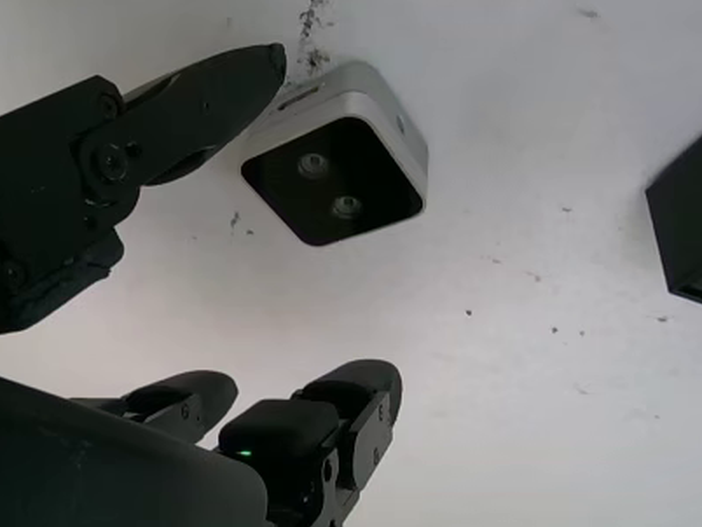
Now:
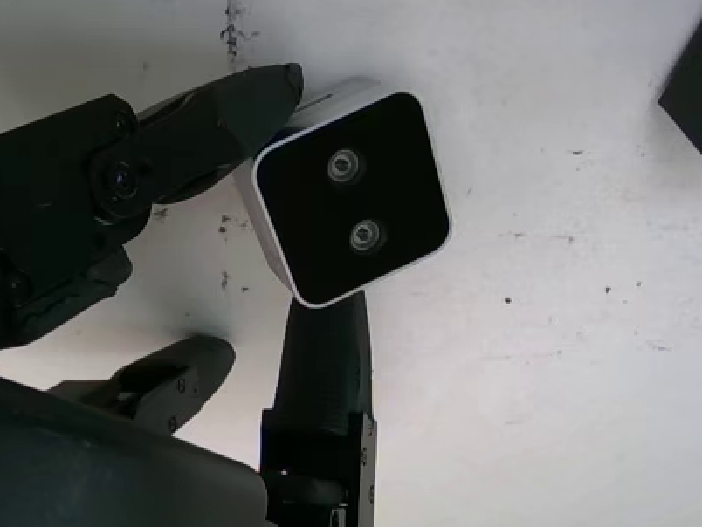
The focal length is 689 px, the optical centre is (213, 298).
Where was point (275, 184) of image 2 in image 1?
moved
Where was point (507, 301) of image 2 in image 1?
[468, 312]
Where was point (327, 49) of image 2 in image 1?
[386, 57]
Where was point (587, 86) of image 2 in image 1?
[592, 158]
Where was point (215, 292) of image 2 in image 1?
[224, 226]
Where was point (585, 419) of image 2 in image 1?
[502, 431]
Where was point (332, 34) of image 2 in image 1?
[395, 46]
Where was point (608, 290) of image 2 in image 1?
[555, 330]
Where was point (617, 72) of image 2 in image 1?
[620, 155]
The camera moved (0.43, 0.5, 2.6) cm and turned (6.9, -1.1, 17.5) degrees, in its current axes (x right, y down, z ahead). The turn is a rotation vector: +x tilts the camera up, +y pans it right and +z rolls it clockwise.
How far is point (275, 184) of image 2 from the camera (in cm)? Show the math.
In image 1: it moved, so can't triangulate
Estimated depth ≈ 14.2 cm
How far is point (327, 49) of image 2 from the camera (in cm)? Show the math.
In image 1: (386, 57)
Lens distortion: small
Corrected for the turn = (386, 57) rotated by (-6.9, 1.1, -17.5) degrees = (328, 104)
Disparity in y = 104 − 49 = 55 px
Pixels from centre = 104 − 298 = -194 px
Depth = (focal length × move down − pixels from centre × move ahead) / disparity = (689 × 0.5 − (-194) × 2.6) / 55 = (344.5 − (-504.4)) / 55 = 848.9 / 55 = 15.4 cm
